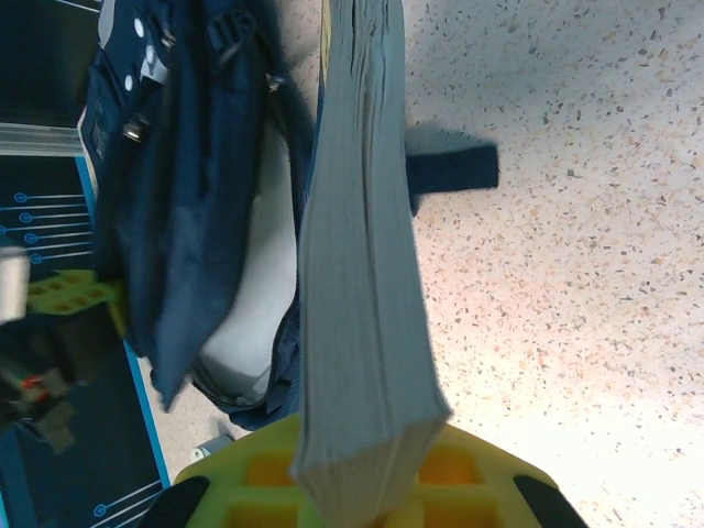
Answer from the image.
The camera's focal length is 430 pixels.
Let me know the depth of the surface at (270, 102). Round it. Approx. 12 inches.
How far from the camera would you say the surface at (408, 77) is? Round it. Approx. 11 inches.
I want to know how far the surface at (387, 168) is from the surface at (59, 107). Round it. Approx. 34 inches.
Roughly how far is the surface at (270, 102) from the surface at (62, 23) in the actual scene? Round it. Approx. 18 inches.
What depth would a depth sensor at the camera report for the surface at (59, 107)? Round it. Approx. 28 inches.
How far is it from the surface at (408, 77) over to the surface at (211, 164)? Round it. Approx. 5 inches.
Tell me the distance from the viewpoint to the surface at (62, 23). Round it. Approx. 22 inches.
